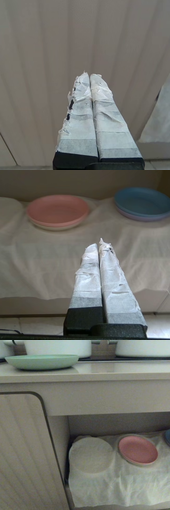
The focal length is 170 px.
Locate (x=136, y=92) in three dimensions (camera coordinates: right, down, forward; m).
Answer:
(0.116, 0.018, 0.391)

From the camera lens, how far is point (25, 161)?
1.924 feet

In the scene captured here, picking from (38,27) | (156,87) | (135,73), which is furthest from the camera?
(156,87)

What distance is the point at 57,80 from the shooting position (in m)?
0.337

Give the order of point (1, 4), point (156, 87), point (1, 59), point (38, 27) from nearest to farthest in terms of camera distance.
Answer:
point (1, 4)
point (38, 27)
point (1, 59)
point (156, 87)

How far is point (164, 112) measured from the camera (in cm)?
47.1

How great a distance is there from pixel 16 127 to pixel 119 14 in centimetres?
36.0

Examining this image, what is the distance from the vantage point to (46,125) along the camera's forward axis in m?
0.437

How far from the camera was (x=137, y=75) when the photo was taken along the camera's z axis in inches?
13.95

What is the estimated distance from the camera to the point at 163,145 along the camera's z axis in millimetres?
620

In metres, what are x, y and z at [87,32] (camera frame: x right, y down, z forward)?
(0.004, -0.085, 0.275)

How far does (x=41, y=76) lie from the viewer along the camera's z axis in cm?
32.4

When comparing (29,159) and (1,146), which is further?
(29,159)

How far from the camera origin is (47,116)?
1.351 ft

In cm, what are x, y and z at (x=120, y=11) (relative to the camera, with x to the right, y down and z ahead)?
(5.3, -11.0, 25.9)

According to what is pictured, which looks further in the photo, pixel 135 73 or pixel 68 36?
pixel 135 73

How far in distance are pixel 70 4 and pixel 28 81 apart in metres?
0.165

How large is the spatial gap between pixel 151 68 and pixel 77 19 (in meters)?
0.181

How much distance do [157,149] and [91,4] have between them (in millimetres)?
594

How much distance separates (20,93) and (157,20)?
0.943 ft

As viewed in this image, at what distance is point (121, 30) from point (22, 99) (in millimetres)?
243

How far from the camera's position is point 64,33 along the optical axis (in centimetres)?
27.1
